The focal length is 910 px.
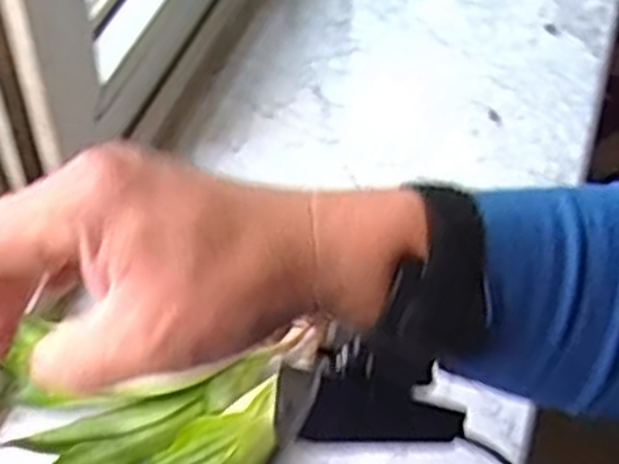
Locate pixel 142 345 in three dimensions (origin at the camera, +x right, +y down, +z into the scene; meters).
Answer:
(-0.051, 0.035, 0.279)

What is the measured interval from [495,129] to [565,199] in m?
0.294

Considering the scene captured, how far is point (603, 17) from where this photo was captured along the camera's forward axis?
69.9 cm

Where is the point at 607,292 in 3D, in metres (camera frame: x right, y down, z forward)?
(0.106, 0.022, 0.316)

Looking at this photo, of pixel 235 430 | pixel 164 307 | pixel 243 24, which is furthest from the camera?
pixel 243 24

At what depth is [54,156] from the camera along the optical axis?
0.484 meters

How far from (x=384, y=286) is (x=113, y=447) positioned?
7.39 inches

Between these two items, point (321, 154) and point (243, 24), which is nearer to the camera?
point (321, 154)

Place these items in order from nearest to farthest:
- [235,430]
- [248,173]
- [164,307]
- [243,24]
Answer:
[164,307] → [235,430] → [248,173] → [243,24]

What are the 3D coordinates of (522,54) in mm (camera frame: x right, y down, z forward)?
(157, -130, 671)

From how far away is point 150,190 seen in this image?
284 millimetres

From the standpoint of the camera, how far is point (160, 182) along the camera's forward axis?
0.940 feet

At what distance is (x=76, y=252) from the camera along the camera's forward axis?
28.5 cm

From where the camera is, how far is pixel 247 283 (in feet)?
0.930

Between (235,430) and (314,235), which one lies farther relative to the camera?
(235,430)

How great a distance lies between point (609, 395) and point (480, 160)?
287 millimetres

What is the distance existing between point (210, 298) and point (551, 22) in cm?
49.7

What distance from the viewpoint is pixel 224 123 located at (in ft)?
1.984

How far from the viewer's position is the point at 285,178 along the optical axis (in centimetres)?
59.0

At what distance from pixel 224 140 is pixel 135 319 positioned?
1.081 feet

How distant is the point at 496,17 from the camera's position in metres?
0.694

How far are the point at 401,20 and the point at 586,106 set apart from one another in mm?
151

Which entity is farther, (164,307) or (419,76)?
(419,76)
